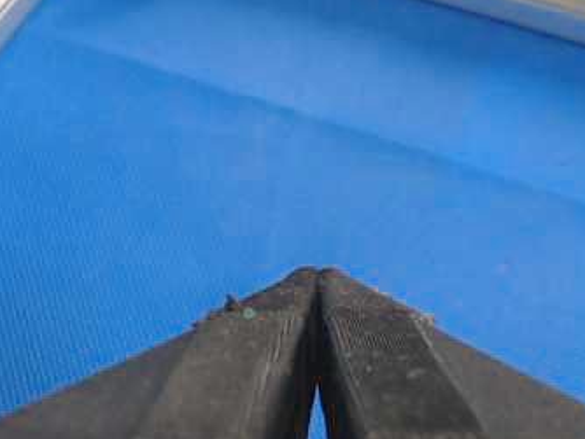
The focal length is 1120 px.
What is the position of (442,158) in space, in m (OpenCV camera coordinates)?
(0.039, -0.016, 0.291)

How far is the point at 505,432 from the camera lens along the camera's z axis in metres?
0.078

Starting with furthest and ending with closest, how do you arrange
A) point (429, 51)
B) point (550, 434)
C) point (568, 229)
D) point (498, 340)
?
point (429, 51)
point (568, 229)
point (498, 340)
point (550, 434)

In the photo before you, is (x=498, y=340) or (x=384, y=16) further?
(x=384, y=16)

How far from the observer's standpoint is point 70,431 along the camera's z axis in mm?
79

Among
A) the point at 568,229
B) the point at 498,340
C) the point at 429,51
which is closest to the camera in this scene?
the point at 498,340

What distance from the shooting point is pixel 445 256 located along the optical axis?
0.883 feet

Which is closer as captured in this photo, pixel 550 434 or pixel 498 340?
pixel 550 434

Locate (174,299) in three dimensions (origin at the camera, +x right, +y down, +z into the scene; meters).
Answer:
(-0.027, 0.019, 0.257)

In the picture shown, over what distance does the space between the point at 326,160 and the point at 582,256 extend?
0.225 ft

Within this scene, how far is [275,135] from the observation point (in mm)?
293

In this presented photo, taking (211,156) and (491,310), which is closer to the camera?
(491,310)

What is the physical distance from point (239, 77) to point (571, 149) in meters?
0.091

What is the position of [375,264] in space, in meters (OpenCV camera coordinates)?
(0.020, 0.011, 0.266)

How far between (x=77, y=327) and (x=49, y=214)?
0.035 meters

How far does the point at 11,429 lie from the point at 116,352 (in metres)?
0.171

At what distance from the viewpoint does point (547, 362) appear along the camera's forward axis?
9.83 inches

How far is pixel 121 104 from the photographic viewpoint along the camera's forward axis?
29.8 centimetres

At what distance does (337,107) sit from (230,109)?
29 millimetres

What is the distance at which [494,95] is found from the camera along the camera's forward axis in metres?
0.307

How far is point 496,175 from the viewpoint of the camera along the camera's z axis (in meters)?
0.287

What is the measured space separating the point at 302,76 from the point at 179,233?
0.212ft

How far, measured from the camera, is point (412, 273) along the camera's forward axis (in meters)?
0.265
